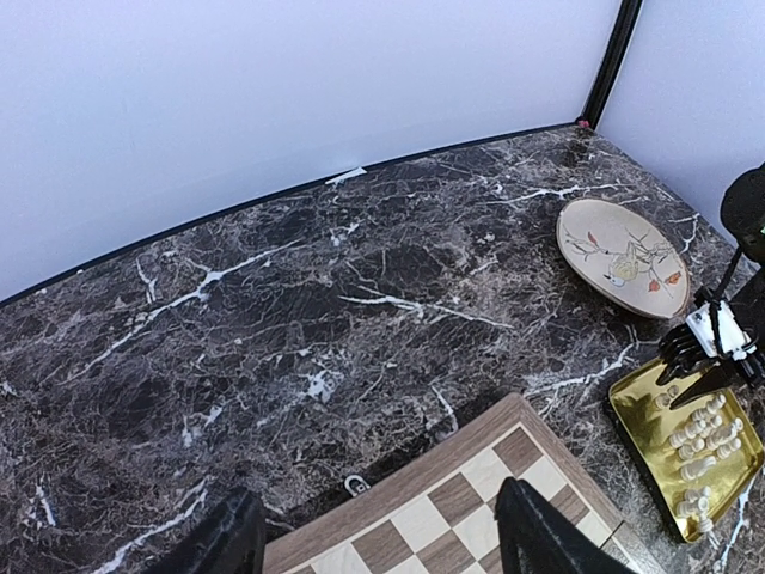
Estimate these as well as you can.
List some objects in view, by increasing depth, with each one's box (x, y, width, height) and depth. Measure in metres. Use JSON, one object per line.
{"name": "wooden chessboard", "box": [264, 395, 398, 179], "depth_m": 0.248}
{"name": "white chess piece", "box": [675, 496, 34, 22], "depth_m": 0.252}
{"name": "white chess piece", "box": [680, 456, 37, 26], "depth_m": 0.268}
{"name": "white chess piece", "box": [669, 421, 37, 27], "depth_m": 0.278}
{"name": "white chess piece", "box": [678, 438, 27, 22], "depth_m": 0.285}
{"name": "yellow tray", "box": [610, 359, 154, 183], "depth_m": 0.314}
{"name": "floral plate", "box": [557, 199, 133, 119], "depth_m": 0.451}

